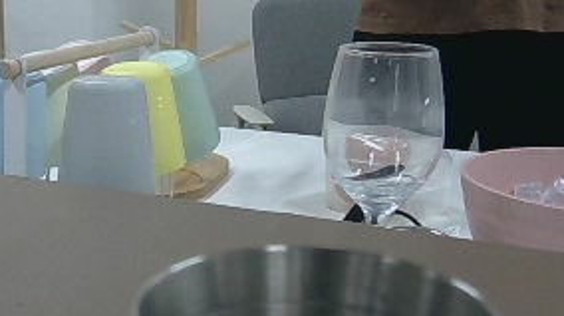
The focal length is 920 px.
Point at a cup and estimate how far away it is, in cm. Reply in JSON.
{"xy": [108, 154], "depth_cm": 67.0}
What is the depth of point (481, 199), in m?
0.643
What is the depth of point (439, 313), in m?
0.131
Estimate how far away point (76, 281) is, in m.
0.445
